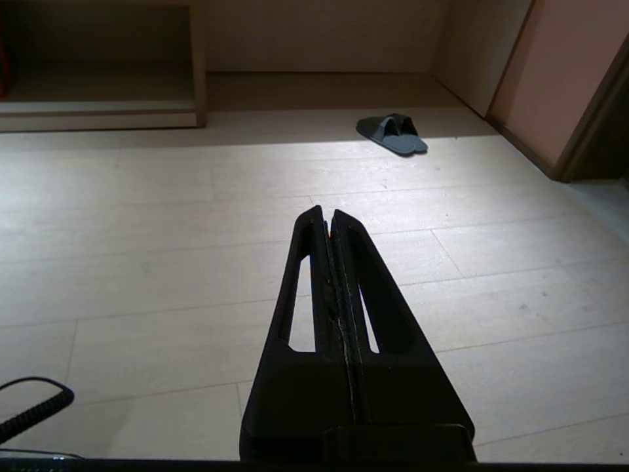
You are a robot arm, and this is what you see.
How far into the scene is the spot at pixel (456, 177), counting from the camera? Reply in plain English. Along the camera's viewing axis, the spot at pixel (456, 177) is 1.47 metres out.
Estimate the distance between the camera and the spot at pixel (93, 425). Reply in plain English. The spot at pixel (93, 425) lies at roughly 0.71 metres from the camera.
With the spot at pixel (312, 197) as zero, what's the depth of the spot at pixel (522, 80)? Reply in plain English. Relative to the spot at pixel (312, 197), the spot at pixel (522, 80) is further back by 0.35 metres.
The spot at pixel (93, 425) to the spot at pixel (200, 104), how far? Reply in plain English. In the real scene, the spot at pixel (93, 425) and the spot at pixel (200, 104) are separated by 1.10 metres, point to point.
Identify whichever of the spot at pixel (200, 104) and the spot at pixel (113, 179) lies farther from the camera. Reply in plain English. When the spot at pixel (200, 104) and the spot at pixel (113, 179) are compared by camera distance, the farther is the spot at pixel (200, 104).
What's the length of the vector from the spot at pixel (456, 177) to the spot at pixel (113, 179)? Reply in plain English. Straight-line distance, the spot at pixel (456, 177) to the spot at pixel (113, 179): 1.11 metres.
